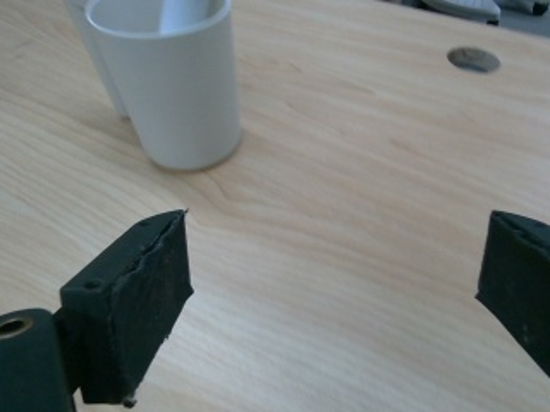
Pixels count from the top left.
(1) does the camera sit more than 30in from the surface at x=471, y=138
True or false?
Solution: False.
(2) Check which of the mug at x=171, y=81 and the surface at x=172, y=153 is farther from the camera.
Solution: The surface at x=172, y=153.
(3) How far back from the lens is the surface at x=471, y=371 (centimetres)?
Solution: 16.8cm.
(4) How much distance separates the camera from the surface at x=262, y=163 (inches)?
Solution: 10.4in.
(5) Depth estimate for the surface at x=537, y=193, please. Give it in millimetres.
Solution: 234mm.
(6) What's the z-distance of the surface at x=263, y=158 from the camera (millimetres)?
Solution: 267mm.
